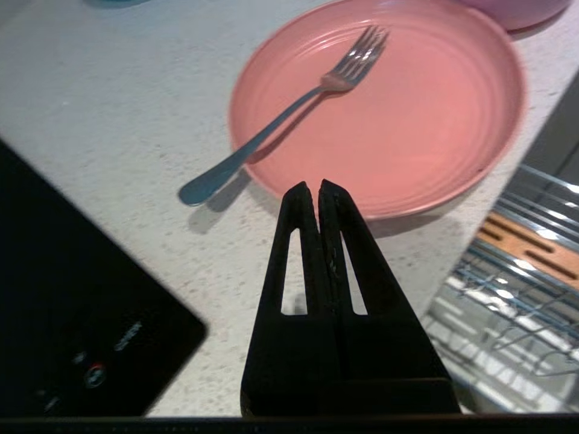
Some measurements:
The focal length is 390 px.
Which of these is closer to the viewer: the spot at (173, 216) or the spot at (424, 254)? The spot at (424, 254) is the nearer one.
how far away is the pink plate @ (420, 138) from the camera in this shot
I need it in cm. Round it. The camera is 27 centimetres from the pink plate @ (420, 138).
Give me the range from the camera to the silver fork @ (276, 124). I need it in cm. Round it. 28 centimetres from the camera.
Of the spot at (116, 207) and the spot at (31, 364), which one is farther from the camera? the spot at (116, 207)
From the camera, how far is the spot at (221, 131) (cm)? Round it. Its depth is about 32 centimetres.
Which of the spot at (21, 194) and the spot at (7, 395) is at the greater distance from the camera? The farther one is the spot at (21, 194).
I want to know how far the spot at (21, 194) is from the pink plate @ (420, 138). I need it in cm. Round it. About 33 centimetres.
